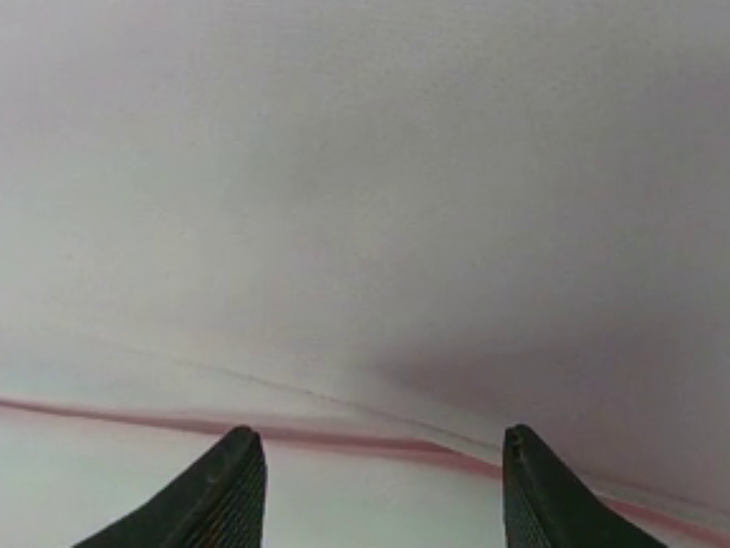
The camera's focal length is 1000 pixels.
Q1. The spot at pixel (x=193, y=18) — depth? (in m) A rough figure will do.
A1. 0.16 metres

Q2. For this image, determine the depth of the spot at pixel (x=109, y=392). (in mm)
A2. 207 millimetres

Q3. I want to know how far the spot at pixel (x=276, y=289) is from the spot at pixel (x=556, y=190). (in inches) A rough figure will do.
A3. 2 inches

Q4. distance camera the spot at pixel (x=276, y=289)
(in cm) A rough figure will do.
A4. 18 centimetres

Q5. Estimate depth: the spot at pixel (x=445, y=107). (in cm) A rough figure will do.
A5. 15 centimetres

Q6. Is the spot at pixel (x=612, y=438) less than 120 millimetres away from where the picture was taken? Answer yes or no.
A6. No

